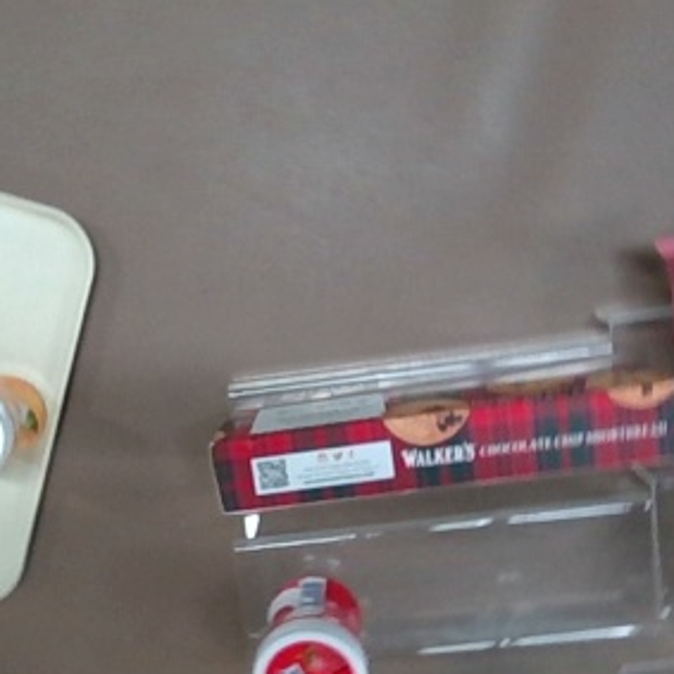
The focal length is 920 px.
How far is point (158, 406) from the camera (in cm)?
59.3
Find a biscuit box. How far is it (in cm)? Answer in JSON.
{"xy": [346, 446], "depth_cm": 47.2}
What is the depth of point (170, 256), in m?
0.574
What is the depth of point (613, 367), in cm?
55.9
